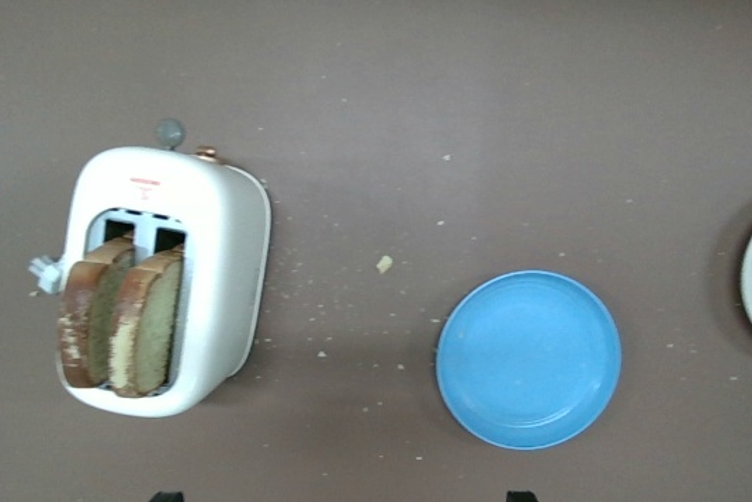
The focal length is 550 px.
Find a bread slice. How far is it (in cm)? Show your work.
Location: (97, 276)
Edges: (74, 385), (106, 242)
Span in the image = sqrt((106 - 74)^2 + (385 - 242)^2) = 147 px
Real span ≈ 10.9 cm
Distance = focal length * real span / span in the image = 550 * 10.9 / 147 = 40.8 cm
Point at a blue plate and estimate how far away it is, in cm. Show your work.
Location: (527, 355)
Edges: (445, 401), (611, 318)
Span in the image = sqrt((611 - 445)^2 + (401 - 318)^2) = 186 px
Real span ≈ 20.0 cm
Distance = focal length * real span / span in the image = 550 * 20.0 / 186 = 59.1 cm
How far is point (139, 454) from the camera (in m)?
0.625
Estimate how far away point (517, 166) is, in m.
0.584
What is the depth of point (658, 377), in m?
0.614
